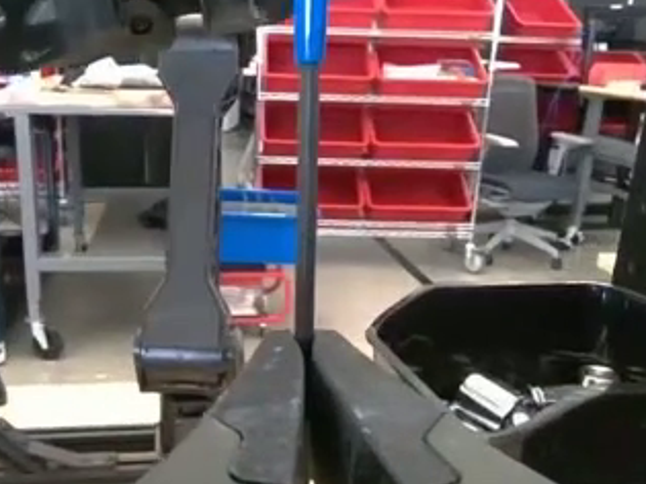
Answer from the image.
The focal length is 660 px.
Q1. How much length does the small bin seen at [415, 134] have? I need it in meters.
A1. 0.547 m

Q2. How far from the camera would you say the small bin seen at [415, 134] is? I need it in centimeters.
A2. 340.0 cm

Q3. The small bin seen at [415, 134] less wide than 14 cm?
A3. No

